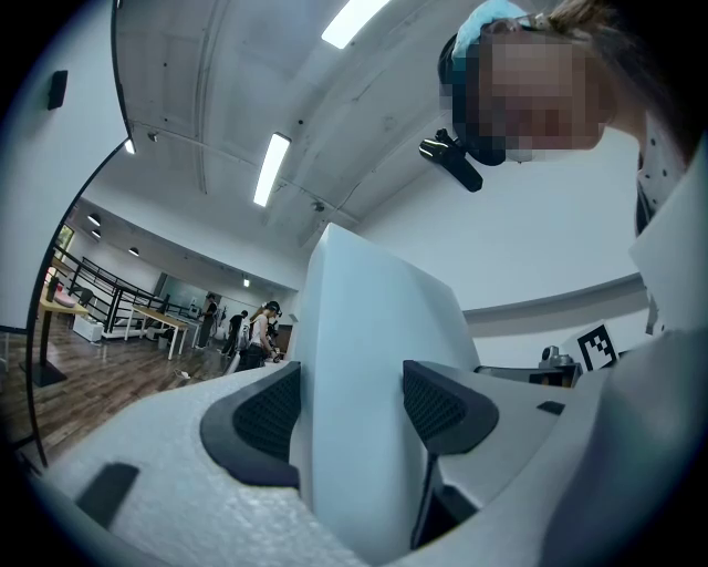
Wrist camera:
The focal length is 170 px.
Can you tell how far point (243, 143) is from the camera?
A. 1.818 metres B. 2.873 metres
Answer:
A
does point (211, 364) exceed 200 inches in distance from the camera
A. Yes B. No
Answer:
B
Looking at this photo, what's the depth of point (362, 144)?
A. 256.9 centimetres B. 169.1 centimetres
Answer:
B
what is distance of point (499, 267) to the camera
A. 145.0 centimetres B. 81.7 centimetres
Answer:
B
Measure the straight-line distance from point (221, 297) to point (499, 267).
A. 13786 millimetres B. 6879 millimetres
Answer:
B
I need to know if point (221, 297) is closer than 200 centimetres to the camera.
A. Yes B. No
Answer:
B
